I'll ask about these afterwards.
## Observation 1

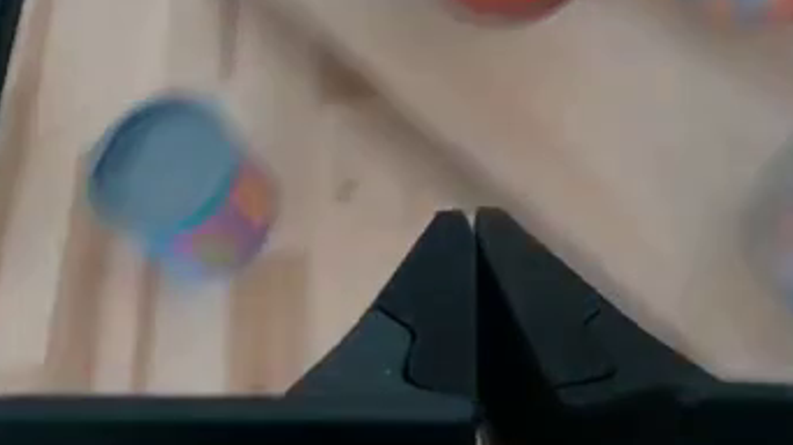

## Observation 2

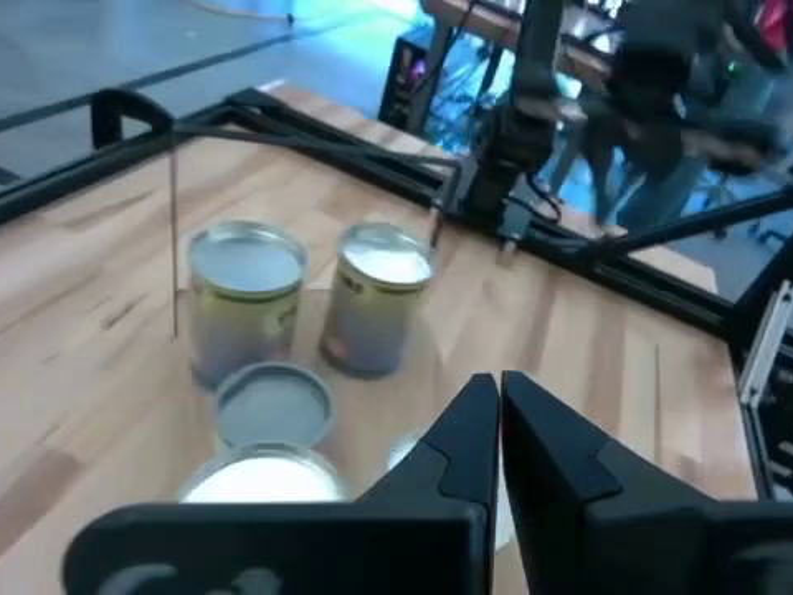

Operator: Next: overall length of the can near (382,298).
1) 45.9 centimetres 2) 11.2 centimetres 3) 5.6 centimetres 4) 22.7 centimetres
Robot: 2
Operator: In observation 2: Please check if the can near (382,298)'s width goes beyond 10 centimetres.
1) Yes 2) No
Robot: 2
